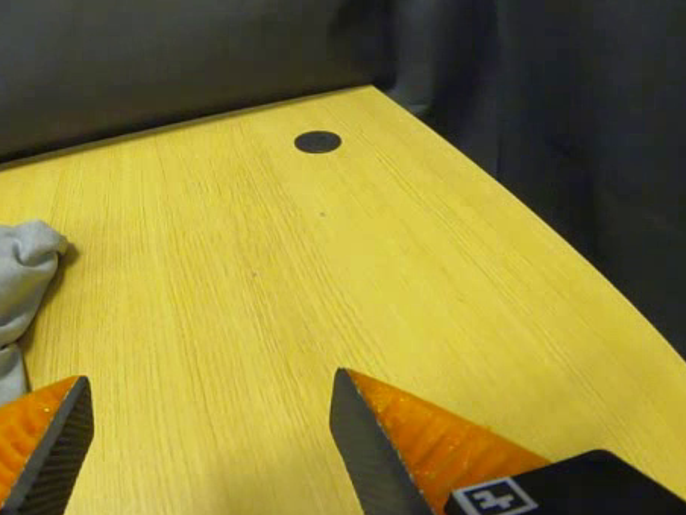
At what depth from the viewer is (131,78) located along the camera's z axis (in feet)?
1.771

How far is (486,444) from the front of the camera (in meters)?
0.115

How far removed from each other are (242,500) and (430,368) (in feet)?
0.496

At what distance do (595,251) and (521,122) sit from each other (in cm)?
27.6

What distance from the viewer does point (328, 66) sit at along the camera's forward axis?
643mm

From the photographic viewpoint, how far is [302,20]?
0.580 meters

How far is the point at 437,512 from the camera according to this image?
0.287 feet

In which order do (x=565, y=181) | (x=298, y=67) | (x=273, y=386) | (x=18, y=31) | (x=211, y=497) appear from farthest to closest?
(x=565, y=181), (x=298, y=67), (x=18, y=31), (x=273, y=386), (x=211, y=497)

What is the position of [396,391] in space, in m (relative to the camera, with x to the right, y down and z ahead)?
(0.018, 0.046, 0.145)

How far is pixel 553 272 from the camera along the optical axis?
0.377m

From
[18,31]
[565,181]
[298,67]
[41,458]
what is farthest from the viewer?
[565,181]

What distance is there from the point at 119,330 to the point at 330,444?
18.7cm

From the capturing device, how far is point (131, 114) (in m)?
0.575

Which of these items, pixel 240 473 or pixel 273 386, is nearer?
pixel 240 473

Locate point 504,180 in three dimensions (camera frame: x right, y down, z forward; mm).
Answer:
(311, -150, 876)

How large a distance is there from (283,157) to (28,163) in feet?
1.181

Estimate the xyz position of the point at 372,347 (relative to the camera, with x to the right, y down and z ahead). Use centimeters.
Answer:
(2.3, 7.1, 33.5)

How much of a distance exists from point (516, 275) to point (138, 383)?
0.297 m

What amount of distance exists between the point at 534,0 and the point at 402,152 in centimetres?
37.9

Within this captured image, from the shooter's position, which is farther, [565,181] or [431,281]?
[565,181]

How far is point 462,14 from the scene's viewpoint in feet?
2.183

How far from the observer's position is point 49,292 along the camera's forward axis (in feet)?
1.212

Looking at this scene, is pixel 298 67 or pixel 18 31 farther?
pixel 298 67
